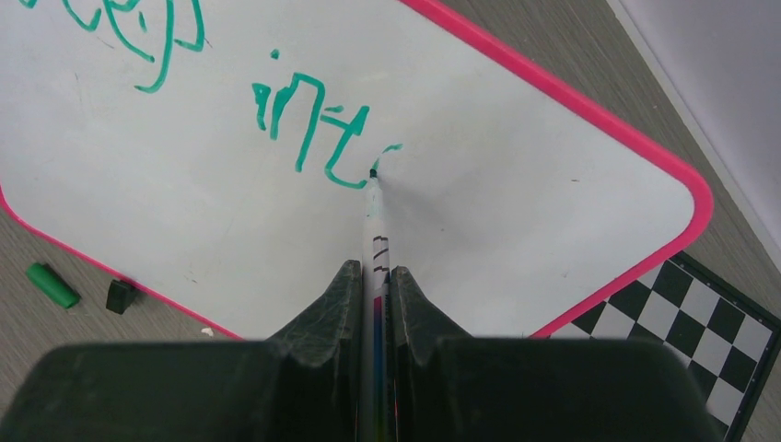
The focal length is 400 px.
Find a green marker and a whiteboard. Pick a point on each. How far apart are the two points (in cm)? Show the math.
Green marker: pixel (41, 275), depth ≈ 30.7 cm
Whiteboard: pixel (174, 174), depth ≈ 22.0 cm
Difference across the image ≈ 16.5 cm
Depth difference = 30.7 − 22.0 = 8.7 cm
Distance = √(difference across the image² + depth difference²) = √(16.5² + 8.7²) = 18.7 cm
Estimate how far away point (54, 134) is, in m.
0.226
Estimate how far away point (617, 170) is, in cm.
16.0
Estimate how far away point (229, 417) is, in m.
0.031
